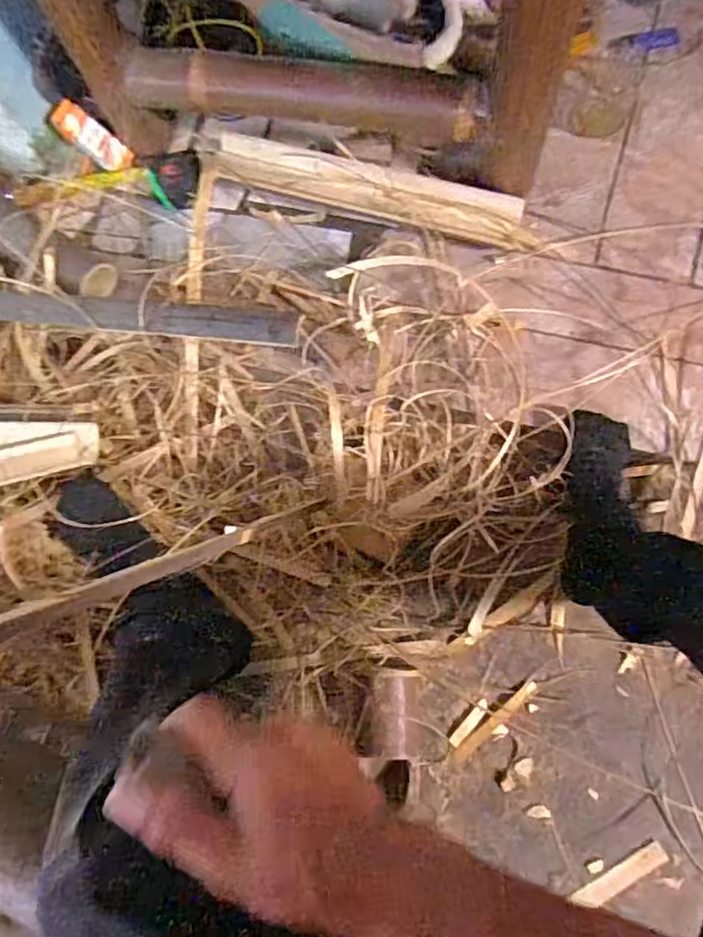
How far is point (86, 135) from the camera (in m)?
0.92
